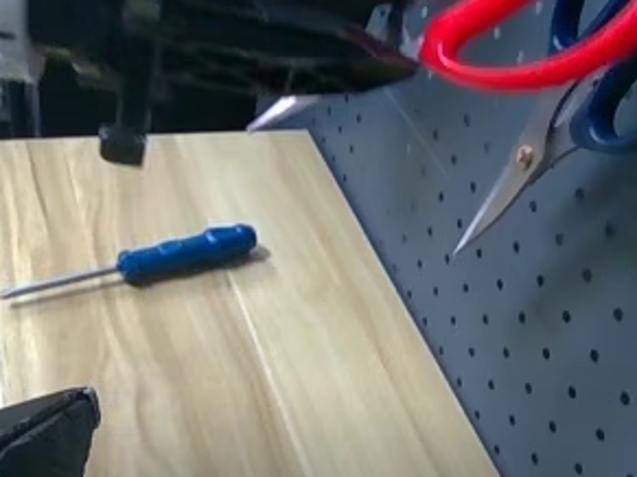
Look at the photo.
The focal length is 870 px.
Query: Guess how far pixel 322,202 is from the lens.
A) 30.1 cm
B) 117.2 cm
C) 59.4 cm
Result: C
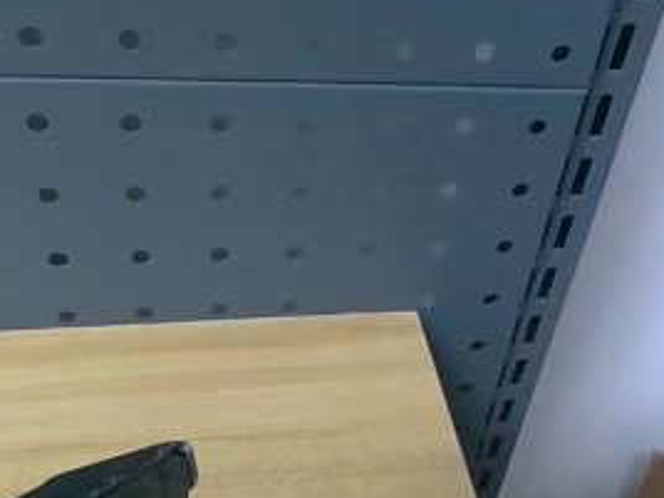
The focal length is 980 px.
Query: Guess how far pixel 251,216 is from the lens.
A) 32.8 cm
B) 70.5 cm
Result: A
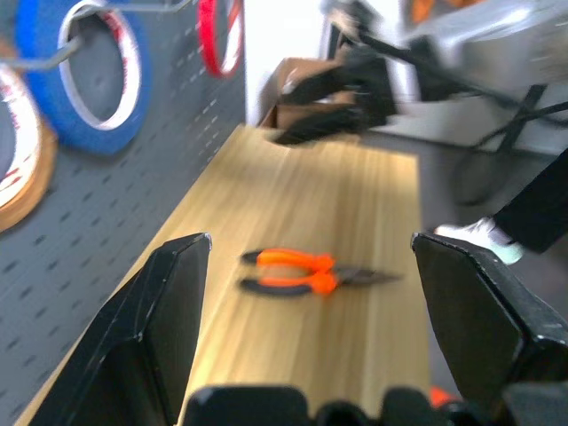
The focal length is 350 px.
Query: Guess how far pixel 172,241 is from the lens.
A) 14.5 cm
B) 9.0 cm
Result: B
